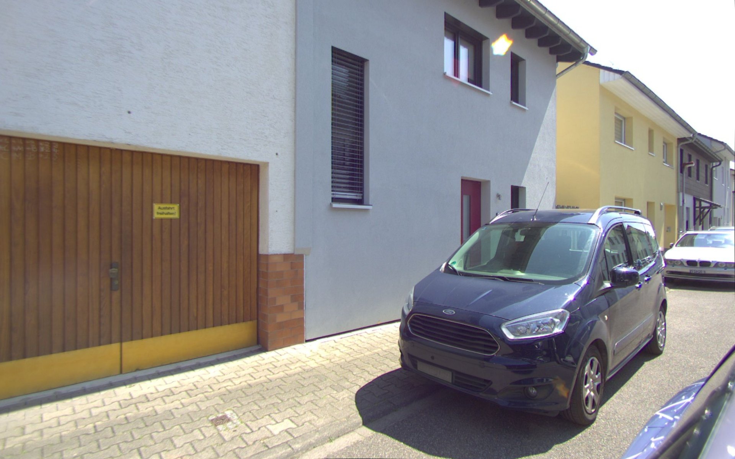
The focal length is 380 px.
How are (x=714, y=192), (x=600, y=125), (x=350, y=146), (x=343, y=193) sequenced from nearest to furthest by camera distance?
(x=343, y=193) → (x=350, y=146) → (x=600, y=125) → (x=714, y=192)

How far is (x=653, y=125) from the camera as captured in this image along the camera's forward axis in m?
15.0

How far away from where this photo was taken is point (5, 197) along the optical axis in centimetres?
324

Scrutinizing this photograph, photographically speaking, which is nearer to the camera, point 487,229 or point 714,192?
point 487,229

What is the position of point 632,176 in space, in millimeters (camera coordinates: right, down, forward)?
(9418, -1615, 13249)

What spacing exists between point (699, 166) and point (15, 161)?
94.4ft

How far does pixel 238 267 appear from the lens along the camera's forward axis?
4568mm

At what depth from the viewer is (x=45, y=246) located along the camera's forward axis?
3410 millimetres

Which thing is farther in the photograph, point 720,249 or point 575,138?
point 575,138

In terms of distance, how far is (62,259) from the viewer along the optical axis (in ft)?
11.4

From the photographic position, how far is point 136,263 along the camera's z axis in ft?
12.7

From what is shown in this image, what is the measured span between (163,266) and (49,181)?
1222 mm

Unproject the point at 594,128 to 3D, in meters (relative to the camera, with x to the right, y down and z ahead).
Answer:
(6.98, -2.80, 11.44)

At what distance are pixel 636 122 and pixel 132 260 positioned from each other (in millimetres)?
15983

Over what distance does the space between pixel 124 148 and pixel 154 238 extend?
3.00ft

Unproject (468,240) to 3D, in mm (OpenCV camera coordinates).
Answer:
(1268, 179, 4538)

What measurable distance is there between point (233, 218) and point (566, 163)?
1113cm

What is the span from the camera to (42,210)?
11.1ft

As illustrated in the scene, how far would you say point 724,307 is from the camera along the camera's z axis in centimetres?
710

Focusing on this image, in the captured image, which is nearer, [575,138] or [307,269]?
[307,269]

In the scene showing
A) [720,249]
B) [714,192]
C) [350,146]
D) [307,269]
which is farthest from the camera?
[714,192]

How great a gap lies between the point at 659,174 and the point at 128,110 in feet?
61.1

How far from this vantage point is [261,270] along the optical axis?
15.5 feet
